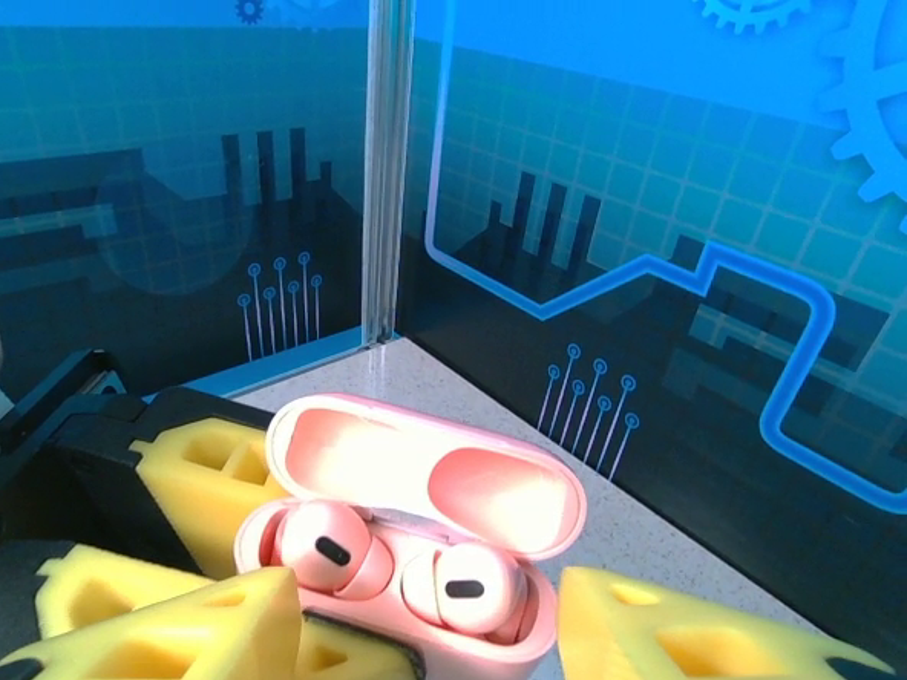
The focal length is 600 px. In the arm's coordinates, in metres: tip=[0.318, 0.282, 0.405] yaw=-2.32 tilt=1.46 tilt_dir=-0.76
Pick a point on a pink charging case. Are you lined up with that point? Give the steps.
Pink charging case: at (432, 490)
Spot straight below the gripper: (421, 638)
Offset right in the image ~ 0.001 m
Offset up in the image ~ 0.022 m
Image right, in the arm's axes = (cos(yaw), sin(yaw)) = (cos(-2.32), sin(-2.32)) = (-0.681, -0.732)
Image up, in the arm's axes = (-sin(yaw), cos(yaw)) = (0.732, -0.681)
Move = offset right * image right + offset up * image up = 0.001 * (-0.681, -0.732) + 0.022 * (0.732, -0.681) = (0.015, -0.016) m
Target = tip + move = (0.318, 0.282) + (0.015, -0.016) = (0.333, 0.266) m
Length of the move = sqrt(0.015**2 + (-0.016)**2) = 0.022 m
Lined up (within 0.02 m)? 0.022 >= 0.02, so no
